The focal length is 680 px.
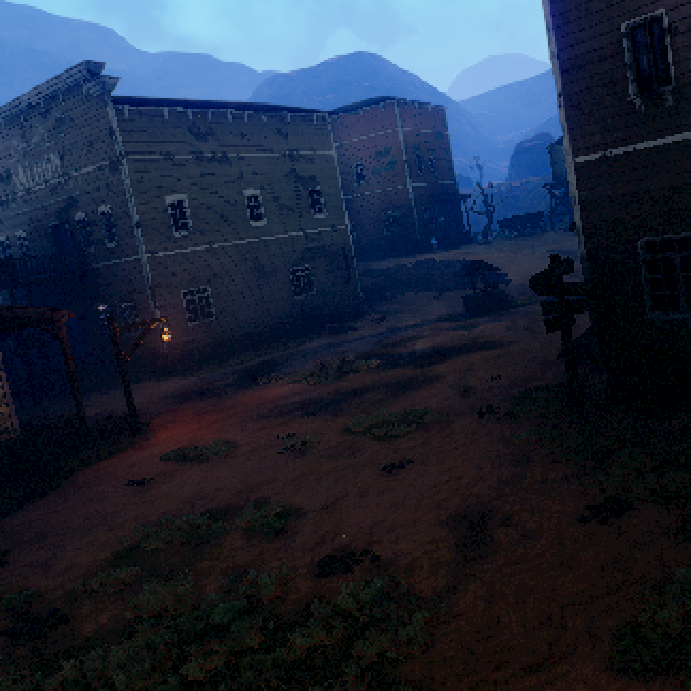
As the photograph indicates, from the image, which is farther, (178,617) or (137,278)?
(137,278)

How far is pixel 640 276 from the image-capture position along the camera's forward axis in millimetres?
12060

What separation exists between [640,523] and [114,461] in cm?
1320

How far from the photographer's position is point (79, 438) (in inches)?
773

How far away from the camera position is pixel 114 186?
2946 centimetres

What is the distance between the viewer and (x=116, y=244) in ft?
99.2

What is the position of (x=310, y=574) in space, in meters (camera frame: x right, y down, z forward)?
(-0.39, 3.04, 9.63)

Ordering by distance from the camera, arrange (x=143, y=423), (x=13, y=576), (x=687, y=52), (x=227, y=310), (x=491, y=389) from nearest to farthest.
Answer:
1. (x=687, y=52)
2. (x=13, y=576)
3. (x=491, y=389)
4. (x=143, y=423)
5. (x=227, y=310)

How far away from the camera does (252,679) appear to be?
7442mm

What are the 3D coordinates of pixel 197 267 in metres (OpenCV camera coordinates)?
(-6.18, -3.50, 30.94)

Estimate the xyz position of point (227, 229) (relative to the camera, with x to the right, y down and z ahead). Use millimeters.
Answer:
(-5145, -5398, 32018)

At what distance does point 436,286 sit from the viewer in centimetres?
4085

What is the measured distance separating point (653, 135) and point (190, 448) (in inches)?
494

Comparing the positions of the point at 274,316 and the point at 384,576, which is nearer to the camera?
the point at 384,576

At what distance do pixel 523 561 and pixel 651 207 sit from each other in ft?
22.6

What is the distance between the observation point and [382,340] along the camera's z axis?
2824 centimetres

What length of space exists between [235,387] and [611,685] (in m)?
19.5

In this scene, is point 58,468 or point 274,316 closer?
point 58,468

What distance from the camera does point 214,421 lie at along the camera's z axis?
65.4 feet

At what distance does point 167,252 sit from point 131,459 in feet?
46.4

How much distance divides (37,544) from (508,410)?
8.97 meters

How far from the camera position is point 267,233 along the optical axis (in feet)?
110

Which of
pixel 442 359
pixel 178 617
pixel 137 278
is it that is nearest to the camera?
pixel 178 617
